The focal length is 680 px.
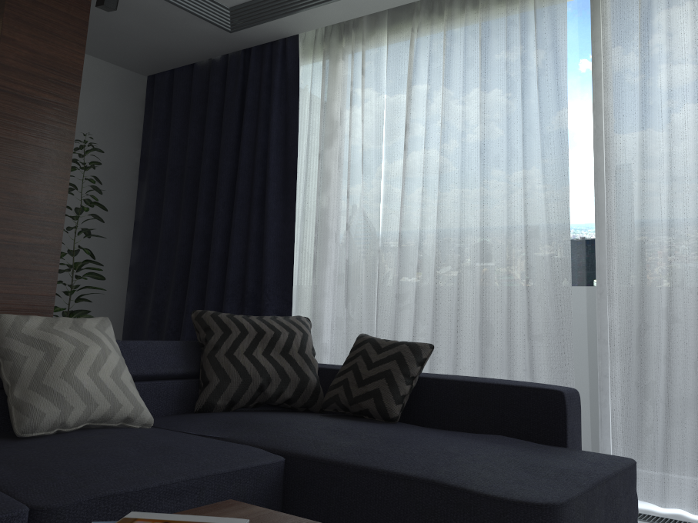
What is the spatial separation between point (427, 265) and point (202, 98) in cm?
223

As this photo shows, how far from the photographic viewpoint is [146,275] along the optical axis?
5044 millimetres

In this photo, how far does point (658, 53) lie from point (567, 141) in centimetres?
57

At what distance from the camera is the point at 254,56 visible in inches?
180

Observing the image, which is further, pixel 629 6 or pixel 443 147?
pixel 443 147

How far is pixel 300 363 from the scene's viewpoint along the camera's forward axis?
3115 mm

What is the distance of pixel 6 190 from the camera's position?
3362mm

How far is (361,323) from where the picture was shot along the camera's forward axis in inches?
156

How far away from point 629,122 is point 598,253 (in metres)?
0.63

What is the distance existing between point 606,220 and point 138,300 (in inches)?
133

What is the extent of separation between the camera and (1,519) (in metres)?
1.47

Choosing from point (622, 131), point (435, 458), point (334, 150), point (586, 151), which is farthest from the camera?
point (334, 150)

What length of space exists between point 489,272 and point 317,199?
1.23m

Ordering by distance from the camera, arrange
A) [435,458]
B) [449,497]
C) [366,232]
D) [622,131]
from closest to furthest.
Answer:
[449,497]
[435,458]
[622,131]
[366,232]

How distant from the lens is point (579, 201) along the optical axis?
11.0ft

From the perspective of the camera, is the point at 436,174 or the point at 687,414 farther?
the point at 436,174

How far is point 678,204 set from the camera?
294 cm

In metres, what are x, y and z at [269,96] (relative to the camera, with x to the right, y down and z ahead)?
(-0.54, -1.11, 4.52)

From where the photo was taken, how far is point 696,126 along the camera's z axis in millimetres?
2877

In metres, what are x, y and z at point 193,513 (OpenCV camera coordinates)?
(-0.30, 0.48, 1.35)

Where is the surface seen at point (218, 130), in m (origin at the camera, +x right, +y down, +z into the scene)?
(-0.92, -0.93, 4.76)

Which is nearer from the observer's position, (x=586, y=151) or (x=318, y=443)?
(x=318, y=443)

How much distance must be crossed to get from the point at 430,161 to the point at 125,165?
8.33 ft
